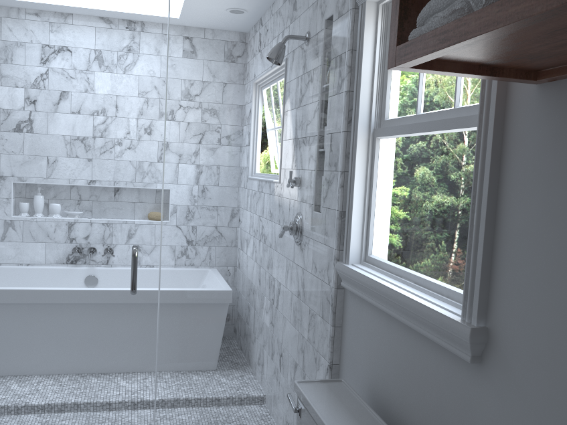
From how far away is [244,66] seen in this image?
24.4 ft

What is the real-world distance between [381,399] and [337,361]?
44cm

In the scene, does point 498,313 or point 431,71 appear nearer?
point 431,71

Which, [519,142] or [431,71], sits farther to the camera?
[519,142]

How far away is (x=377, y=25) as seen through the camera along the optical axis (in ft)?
7.51

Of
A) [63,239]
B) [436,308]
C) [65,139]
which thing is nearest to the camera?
[436,308]

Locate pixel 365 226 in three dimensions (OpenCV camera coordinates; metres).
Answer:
(0.32, 0.06, 2.34)

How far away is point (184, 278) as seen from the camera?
6.22m

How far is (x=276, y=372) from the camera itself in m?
5.22

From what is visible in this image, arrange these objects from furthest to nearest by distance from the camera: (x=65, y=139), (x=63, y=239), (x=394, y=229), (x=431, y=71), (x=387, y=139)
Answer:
(x=394, y=229) > (x=65, y=139) > (x=63, y=239) > (x=387, y=139) > (x=431, y=71)

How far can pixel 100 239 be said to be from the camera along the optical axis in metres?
6.05

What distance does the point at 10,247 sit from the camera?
5.81 meters

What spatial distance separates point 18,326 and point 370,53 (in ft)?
13.1

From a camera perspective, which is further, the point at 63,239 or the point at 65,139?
the point at 65,139

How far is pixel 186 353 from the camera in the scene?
539 centimetres

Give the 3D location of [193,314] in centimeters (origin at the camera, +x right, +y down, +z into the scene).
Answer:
(-84, 95, 549)

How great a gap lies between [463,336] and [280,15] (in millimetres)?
6002

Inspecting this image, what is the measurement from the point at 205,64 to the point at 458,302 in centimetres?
612

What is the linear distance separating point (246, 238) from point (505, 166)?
5077 millimetres

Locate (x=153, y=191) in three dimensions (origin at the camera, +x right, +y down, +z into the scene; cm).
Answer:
(-143, -23, 653)

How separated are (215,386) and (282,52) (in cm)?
338

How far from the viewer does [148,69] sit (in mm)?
6947

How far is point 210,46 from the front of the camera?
24.1 feet
